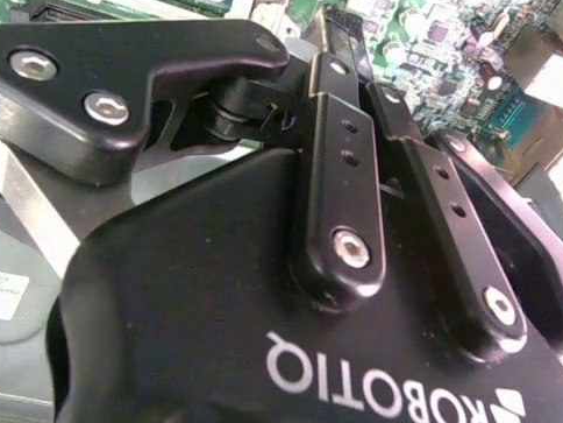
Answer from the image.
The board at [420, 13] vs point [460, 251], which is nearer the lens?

Point [460, 251].

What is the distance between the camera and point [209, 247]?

6 centimetres.

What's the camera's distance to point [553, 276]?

9 centimetres.

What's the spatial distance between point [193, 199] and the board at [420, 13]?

15 centimetres.

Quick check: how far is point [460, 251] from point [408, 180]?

2 centimetres.

